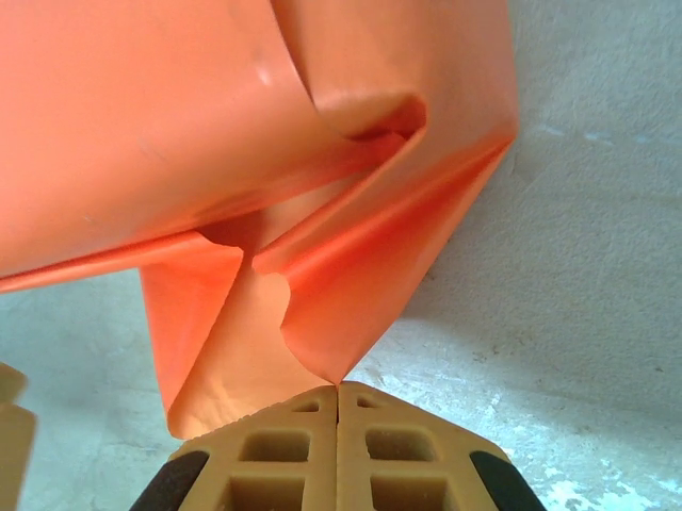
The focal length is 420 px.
[request] What is the distance between the camera and pixel column 294, row 25? Answer in cm. Digits only.
[reply] 6.4
[request] Range to pixel column 366, row 243? Answer in cm. Digits only.
[reply] 10.0
[request] Guess how far pixel column 165, row 440 is from the lens. Answer in cm. Digits only.
[reply] 18.4
[request] What depth would a depth sensor at the camera report for pixel column 395, row 309? Answer in cm. Digits only.
[reply] 9.9
[request] Is pixel column 496, row 159 in excess of 20 centimeters from the lens? True or false?
[reply] false
[request] How much distance separates the camera from pixel column 557, row 462? Answer in cm. Digits only.
[reply] 10.4
[request] So how far is pixel column 165, row 440 from pixel column 294, row 25? Answer in cm. Digits only.
[reply] 18.2
[request] How far is pixel column 452, row 287 from where the picture was taken? Answer in cm. Digits only.
[reply] 11.1
